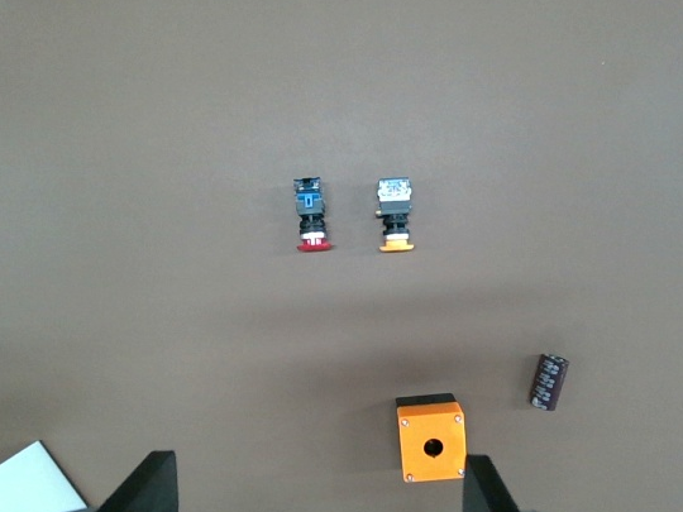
Prompt: By how much, and which way, is the orange box at (431, 420) off to the side of the gripper? Answer in a sentence.
Response: My estimate is 9.7 cm right.

Prompt: Quick check: fingertips to the orange box at (431, 420), along the approach axis, how far? Tell me briefly.
Response: 36.3 cm ahead.

